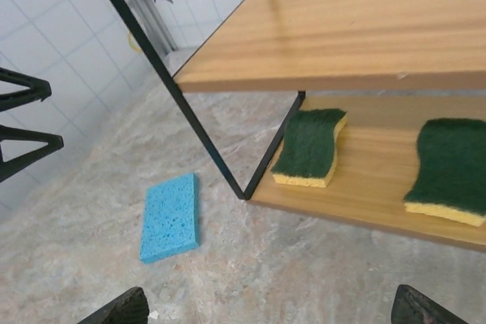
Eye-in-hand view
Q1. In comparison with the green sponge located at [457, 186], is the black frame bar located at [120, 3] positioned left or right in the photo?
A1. left

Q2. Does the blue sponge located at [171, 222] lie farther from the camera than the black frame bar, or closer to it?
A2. farther

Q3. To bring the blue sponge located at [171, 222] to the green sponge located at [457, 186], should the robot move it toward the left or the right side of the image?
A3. right

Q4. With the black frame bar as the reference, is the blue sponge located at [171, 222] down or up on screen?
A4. down

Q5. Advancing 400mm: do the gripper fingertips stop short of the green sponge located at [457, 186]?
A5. No.

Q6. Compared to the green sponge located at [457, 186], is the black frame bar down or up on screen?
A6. up

